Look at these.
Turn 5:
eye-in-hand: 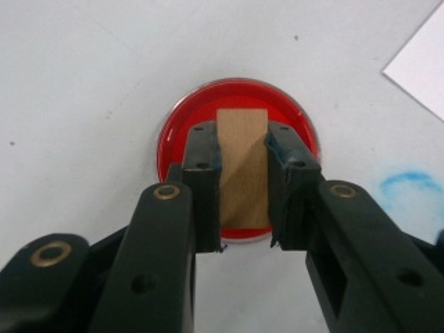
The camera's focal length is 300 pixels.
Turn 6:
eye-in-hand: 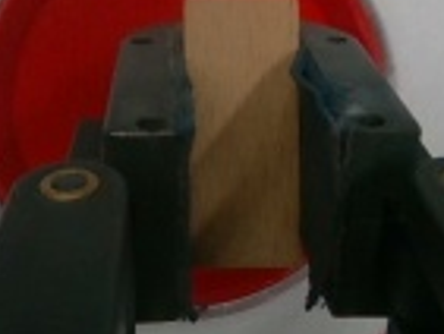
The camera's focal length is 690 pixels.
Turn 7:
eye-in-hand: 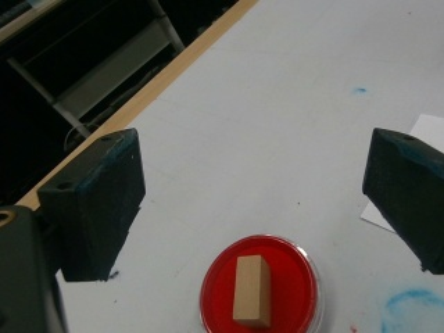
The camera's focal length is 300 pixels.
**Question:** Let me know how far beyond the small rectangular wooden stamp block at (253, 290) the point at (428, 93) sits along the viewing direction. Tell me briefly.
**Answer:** 8 centimeters farther.

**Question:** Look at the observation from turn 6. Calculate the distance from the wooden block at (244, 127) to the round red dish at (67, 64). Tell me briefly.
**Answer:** Around 4 centimeters, point to point.

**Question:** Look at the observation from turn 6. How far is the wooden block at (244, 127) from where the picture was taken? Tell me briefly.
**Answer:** 10 centimeters from the camera.

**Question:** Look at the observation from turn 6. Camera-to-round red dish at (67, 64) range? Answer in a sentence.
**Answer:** The camera is 13 centimeters from the round red dish at (67, 64).

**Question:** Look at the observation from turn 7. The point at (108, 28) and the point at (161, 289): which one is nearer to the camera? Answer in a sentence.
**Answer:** That would be the point at (161, 289).

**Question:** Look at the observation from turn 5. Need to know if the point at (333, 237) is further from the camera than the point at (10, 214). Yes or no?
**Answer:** No

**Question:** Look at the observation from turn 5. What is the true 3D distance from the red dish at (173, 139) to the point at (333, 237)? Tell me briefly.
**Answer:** About 10 centimeters apart.

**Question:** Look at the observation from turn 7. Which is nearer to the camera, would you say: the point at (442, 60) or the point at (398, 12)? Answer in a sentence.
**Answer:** That would be the point at (442, 60).

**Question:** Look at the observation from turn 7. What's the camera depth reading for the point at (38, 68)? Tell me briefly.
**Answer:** Depth: 145 centimeters.

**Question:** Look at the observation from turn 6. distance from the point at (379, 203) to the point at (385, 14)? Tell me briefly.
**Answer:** Straight line: 7 centimeters.

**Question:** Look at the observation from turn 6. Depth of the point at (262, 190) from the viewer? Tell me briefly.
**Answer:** Depth: 10 centimeters.

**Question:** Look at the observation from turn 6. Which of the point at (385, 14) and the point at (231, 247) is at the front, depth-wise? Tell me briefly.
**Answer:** Closer: the point at (231, 247)

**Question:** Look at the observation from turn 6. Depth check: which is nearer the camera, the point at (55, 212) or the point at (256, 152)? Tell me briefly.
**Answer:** the point at (55, 212)

